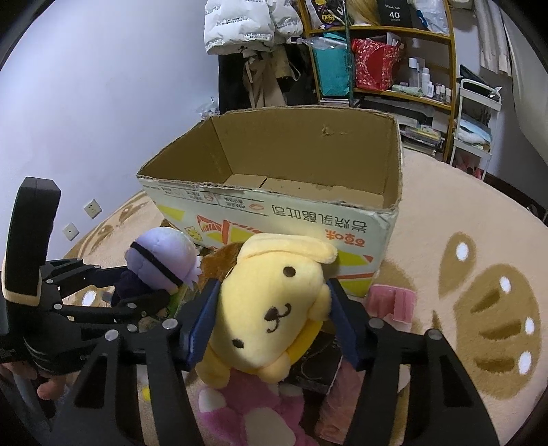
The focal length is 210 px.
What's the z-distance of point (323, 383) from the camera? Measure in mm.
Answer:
104mm.
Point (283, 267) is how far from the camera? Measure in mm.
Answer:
109mm.
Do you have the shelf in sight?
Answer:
Yes.
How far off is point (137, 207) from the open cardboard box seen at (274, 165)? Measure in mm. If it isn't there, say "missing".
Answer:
326mm.
